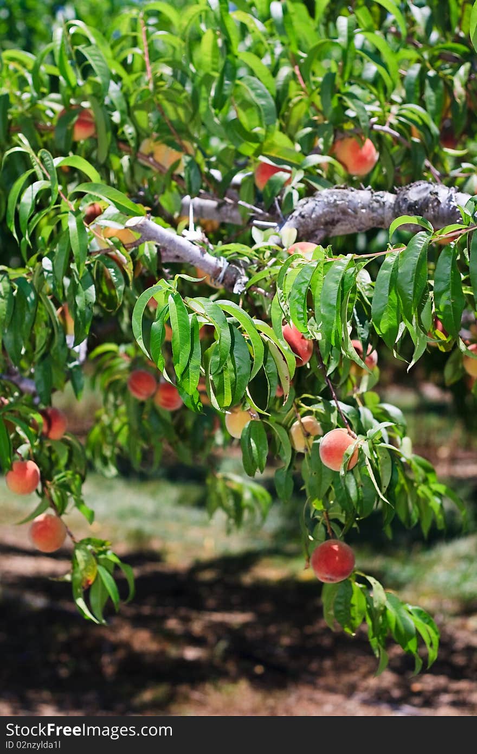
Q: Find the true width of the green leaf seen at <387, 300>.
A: Close to 0.03 m.
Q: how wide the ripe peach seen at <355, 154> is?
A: Maybe 0.06 m.
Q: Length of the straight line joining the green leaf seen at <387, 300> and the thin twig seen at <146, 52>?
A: I'd say 0.71 m.
